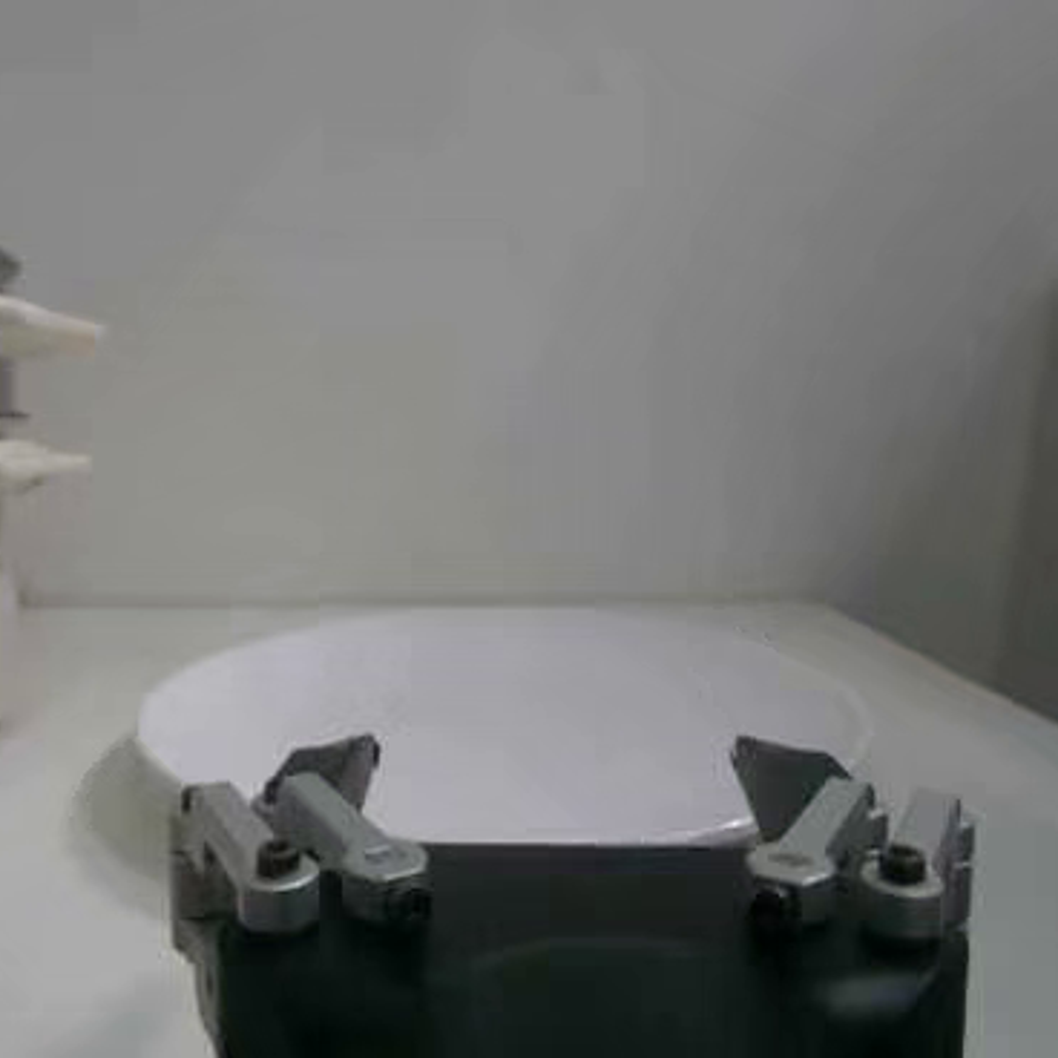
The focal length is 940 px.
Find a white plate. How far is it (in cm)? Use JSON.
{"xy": [556, 717], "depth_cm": 49.2}
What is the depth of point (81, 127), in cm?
68.9
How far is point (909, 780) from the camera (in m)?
0.411
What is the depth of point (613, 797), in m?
0.386
